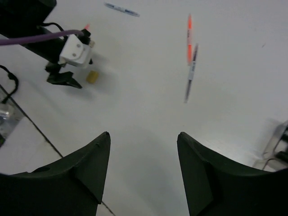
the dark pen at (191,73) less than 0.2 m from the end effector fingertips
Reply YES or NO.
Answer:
NO
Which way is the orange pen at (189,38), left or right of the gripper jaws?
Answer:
right
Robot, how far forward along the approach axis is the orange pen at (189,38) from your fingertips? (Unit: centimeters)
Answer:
34.0
